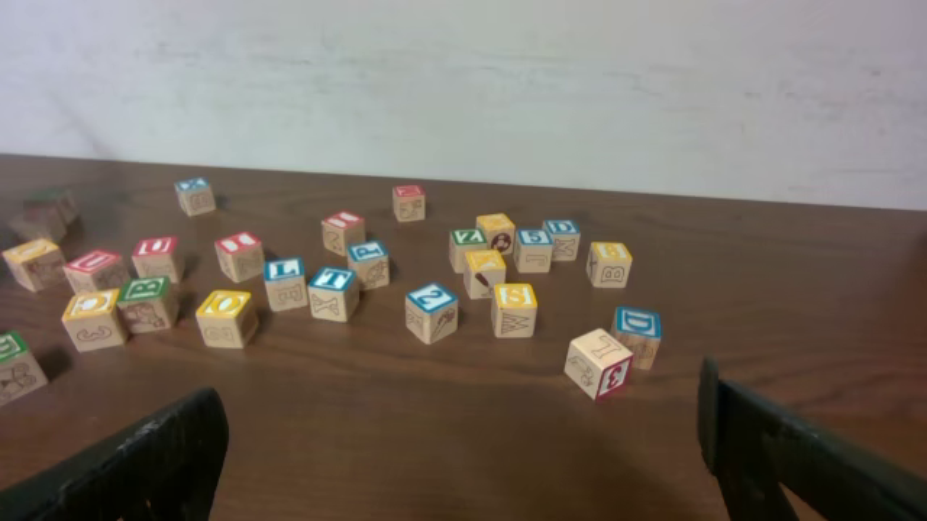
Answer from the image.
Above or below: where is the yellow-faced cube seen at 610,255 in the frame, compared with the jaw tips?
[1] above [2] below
1
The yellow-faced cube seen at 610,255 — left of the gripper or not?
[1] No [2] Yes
1
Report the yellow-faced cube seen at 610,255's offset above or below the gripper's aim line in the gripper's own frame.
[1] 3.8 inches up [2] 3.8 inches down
2
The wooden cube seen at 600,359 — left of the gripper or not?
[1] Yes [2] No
2
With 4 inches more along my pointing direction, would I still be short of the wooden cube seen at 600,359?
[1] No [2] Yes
2
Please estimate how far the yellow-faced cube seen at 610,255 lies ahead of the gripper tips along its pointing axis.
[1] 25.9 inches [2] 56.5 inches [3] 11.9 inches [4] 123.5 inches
3
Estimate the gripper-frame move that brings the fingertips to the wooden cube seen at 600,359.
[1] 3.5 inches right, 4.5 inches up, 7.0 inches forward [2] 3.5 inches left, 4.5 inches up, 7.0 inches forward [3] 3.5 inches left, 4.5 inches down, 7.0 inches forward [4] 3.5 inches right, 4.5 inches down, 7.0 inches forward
4
